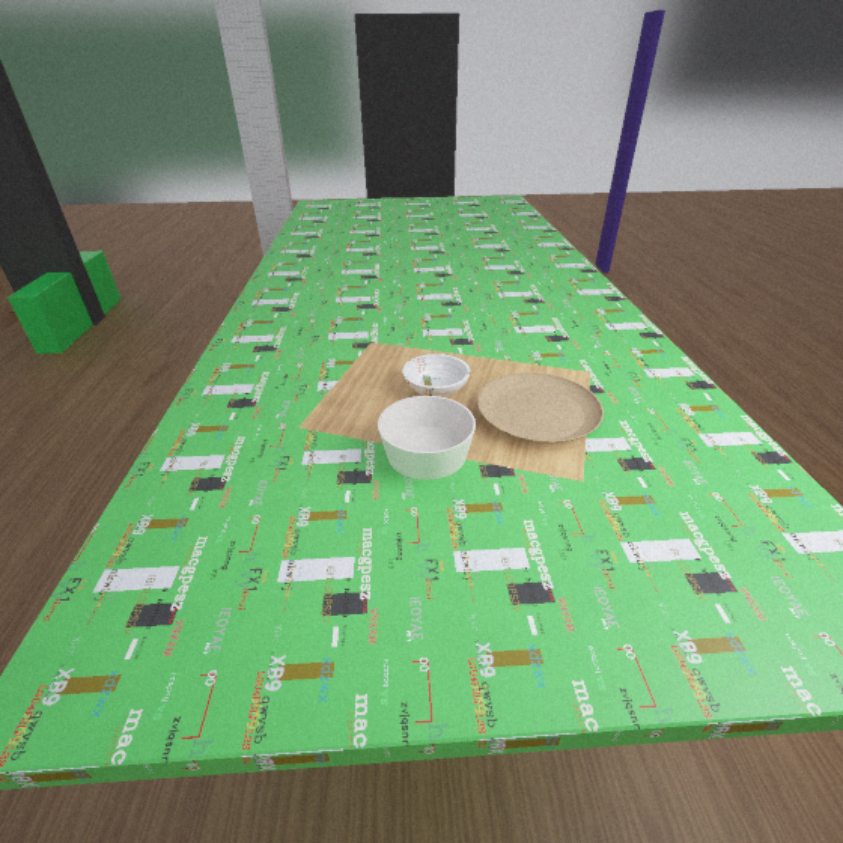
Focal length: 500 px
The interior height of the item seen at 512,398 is 13 millimetres.
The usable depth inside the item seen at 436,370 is 27 millimetres.
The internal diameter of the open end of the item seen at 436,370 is 87 millimetres.
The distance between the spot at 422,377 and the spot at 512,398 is 137 millimetres.
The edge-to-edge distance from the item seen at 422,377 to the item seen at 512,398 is 24 millimetres.
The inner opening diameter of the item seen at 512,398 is 158 millimetres.
